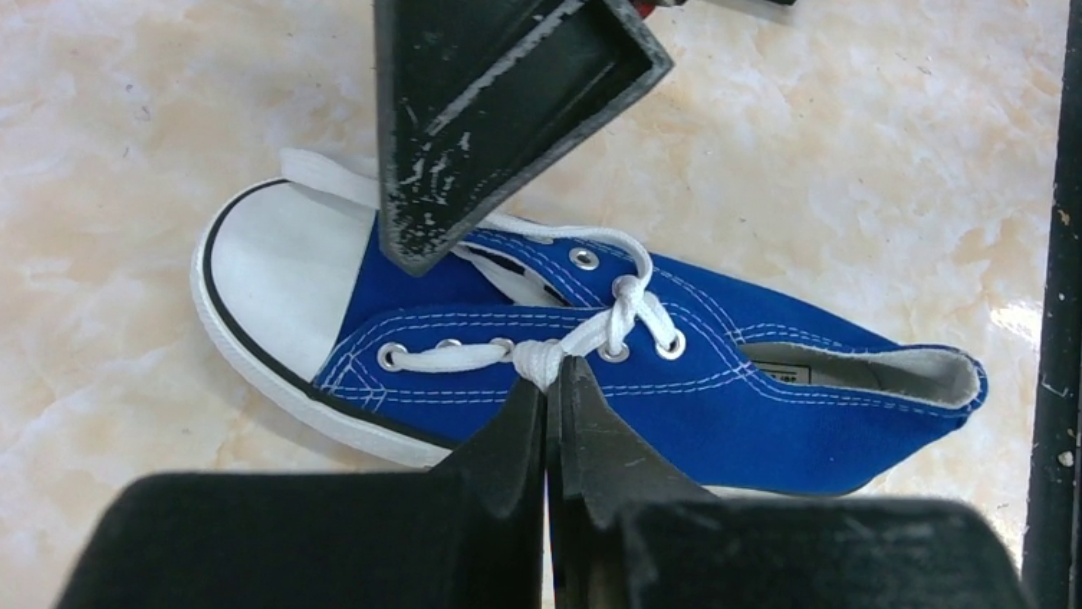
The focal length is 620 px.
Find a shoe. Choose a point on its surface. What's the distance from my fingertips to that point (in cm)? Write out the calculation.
Where the fingertips would meet: pixel (557, 372), depth ~ 14.9 cm
Shoe: pixel (773, 398), depth ~ 19.8 cm
Ahead = object depth - fingertip depth = 19.8 - 14.9 = 4.9 cm
Right of the fingertips ~ 6.9 cm
Down from the fingertips ~ 1.5 cm
Straight-line distance = sqrt(ahead**2 + right**2 + down**2) = sqrt(4.9**2 + 6.9**2 + 1.5**2) = 8.6 cm
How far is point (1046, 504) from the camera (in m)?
0.278
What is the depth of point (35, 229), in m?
0.220
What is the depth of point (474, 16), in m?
0.131
